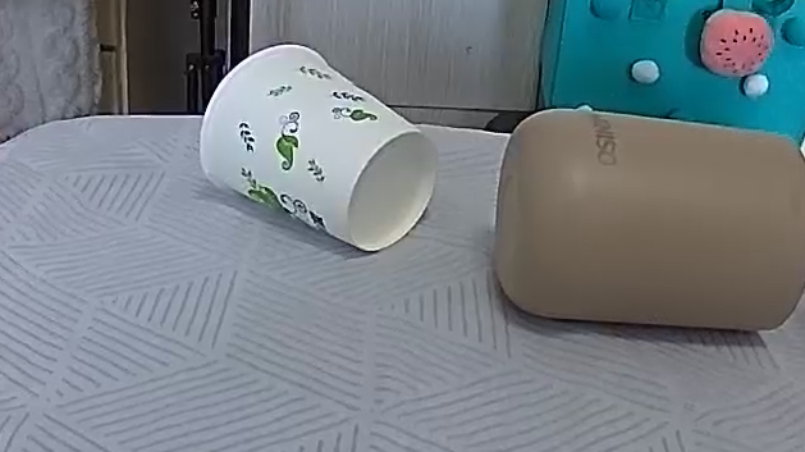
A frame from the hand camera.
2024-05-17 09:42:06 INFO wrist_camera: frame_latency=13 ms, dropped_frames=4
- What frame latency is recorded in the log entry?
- 13 ms
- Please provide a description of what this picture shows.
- The picture shows a white paper cup with a green leafy design and a tan cylindrical object lying on their sides on a light surface patterned with lines, with a teal item bearing a pink decoration in the background.
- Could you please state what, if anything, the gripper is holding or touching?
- No gripper is visible in the photo, and nothing appears to be held or touched by one.
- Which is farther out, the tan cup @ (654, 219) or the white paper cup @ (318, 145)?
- Out of the tan cup @ (654, 219) and the white paper cup @ (318, 145), the one further from the camera is the white paper cup.
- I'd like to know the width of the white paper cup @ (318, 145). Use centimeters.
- The white paper cup @ (318, 145) is approximately 5.9 centimetres in width.
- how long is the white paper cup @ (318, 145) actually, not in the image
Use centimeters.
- The length of the white paper cup @ (318, 145) is about 9.9 centimetres.
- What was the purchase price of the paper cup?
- The price of the cup cannot be determined from the photo.
